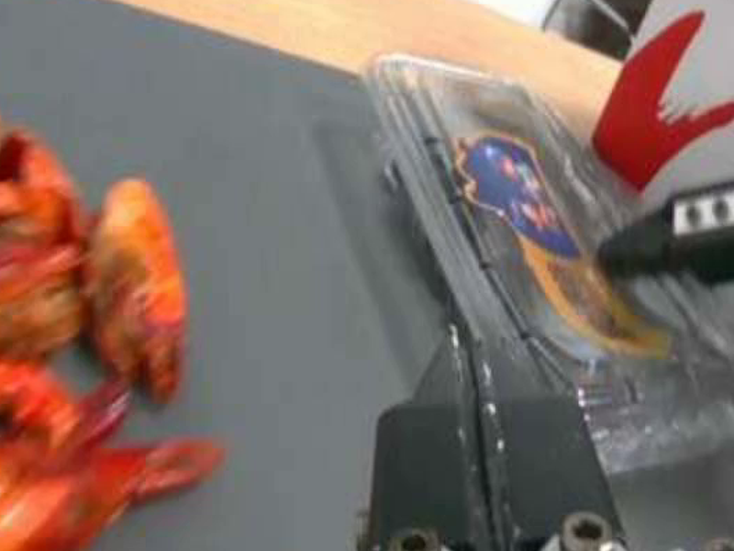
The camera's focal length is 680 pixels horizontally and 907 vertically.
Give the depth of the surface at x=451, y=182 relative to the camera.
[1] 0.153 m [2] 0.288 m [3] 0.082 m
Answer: [2] 0.288 m
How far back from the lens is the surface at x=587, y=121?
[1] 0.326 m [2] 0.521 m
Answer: [2] 0.521 m
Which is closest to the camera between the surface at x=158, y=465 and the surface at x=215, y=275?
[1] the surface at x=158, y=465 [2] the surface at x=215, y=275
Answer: [1] the surface at x=158, y=465
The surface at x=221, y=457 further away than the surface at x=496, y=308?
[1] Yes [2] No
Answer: [2] No
